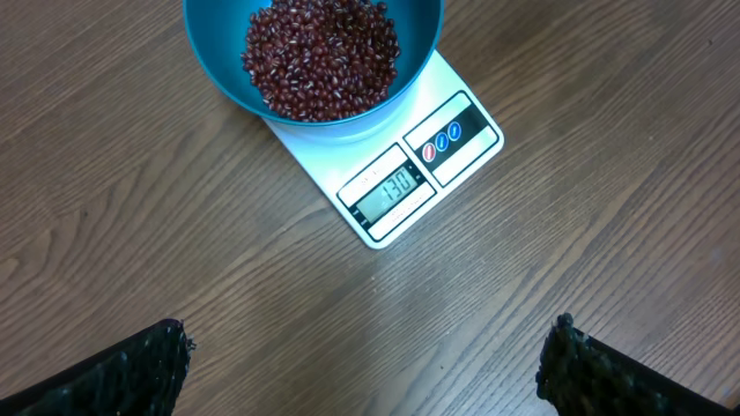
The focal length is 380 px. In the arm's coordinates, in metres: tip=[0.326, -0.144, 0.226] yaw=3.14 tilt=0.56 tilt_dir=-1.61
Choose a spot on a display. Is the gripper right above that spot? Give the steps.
Display: pixel (397, 186)
Spot straight below the gripper: (363, 276)
Gap right in the image ≈ 0.027 m
Gap up in the image ≈ 0.076 m
Image right, in the arm's axes = (cos(yaw), sin(yaw)) = (cos(3.14), sin(3.14)) = (-1.000, 0.002)
Image up, in the arm's axes = (-sin(yaw), cos(yaw)) = (-0.002, -1.000)
Move = gap right × image right + gap up × image up = 0.027 × (-1.000, 0.002) + 0.076 × (-0.002, -1.000) = (-0.027, -0.076) m
Target = tip + move = (0.326, -0.144) + (-0.027, -0.076) = (0.299, -0.220) m
Length of the move = √((-0.027)² + (-0.076)²) = 0.081 m
Lined up (within 0.02 m)? 0.081 ≥ 0.02, so no
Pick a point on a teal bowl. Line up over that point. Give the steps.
Teal bowl: pixel (216, 17)
Spot straight below the gripper: (363, 276)
Gap right in the image ≈ -0.104 m
Gap up in the image ≈ 0.183 m
Image right, in the arm's axes = (cos(yaw), sin(yaw)) = (cos(3.14), sin(3.14)) = (-1.000, 0.002)
Image up, in the arm's axes = (-sin(yaw), cos(yaw)) = (-0.002, -1.000)
Move = gap right × image right + gap up × image up = -0.104 × (-1.000, 0.002) + 0.183 × (-0.002, -1.000) = (0.104, -0.183) m
Target = tip + move = (0.326, -0.144) + (0.104, -0.183) = (0.430, -0.327) m
Length of the move = √(0.104² + (-0.183)²) = 0.210 m
Lined up before moving (within 0.02 m)? 0.210 ≥ 0.02, so no
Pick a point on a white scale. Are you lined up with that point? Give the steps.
White scale: pixel (389, 161)
Spot straight below the gripper: (363, 276)
Gap right in the image ≈ 0.020 m
Gap up in the image ≈ 0.096 m
Image right, in the arm's axes = (cos(yaw), sin(yaw)) = (cos(3.14), sin(3.14)) = (-1.000, 0.002)
Image up, in the arm's axes = (-sin(yaw), cos(yaw)) = (-0.002, -1.000)
Move = gap right × image right + gap up × image up = 0.020 × (-1.000, 0.002) + 0.096 × (-0.002, -1.000) = (-0.020, -0.096) m
Target = tip + move = (0.326, -0.144) + (-0.020, -0.096) = (0.306, -0.240) m
Length of the move = √((-0.020)² + (-0.096)²) = 0.098 m
Lined up (within 0.02 m)? 0.098 ≥ 0.02, so no
